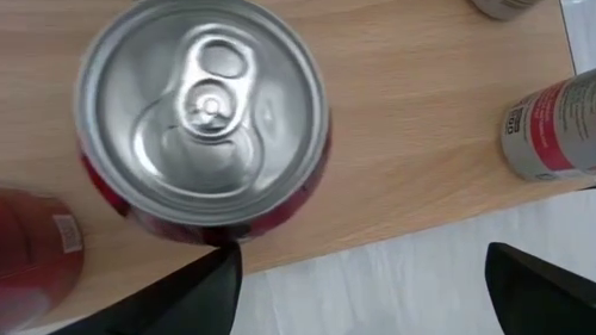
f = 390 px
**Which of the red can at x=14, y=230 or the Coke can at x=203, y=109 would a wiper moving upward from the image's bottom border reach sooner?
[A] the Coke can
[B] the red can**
B

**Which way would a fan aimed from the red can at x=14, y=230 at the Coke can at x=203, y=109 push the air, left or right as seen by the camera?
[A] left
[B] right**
B

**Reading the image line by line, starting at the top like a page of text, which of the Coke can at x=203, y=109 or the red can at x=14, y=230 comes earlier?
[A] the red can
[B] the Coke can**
B

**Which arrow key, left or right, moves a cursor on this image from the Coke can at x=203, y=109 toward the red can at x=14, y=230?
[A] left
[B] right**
A

